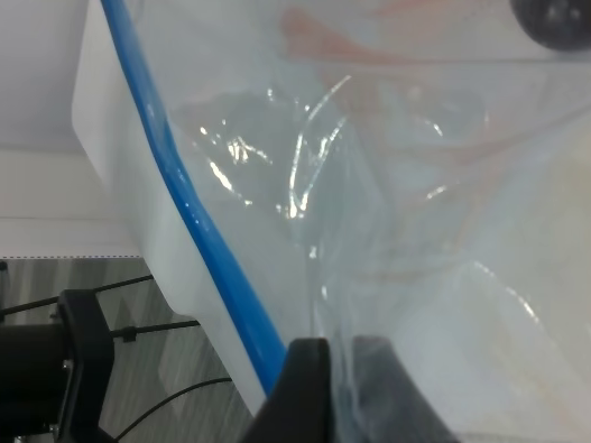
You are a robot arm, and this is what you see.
> The point at (480, 24): less than 0.2 metres from camera? (yes/no)
no
> The point at (10, 85): less than 1.8 metres from camera? (yes/no)
yes
> The point at (201, 289): less than 0.28 metres from camera? (yes/no)
no
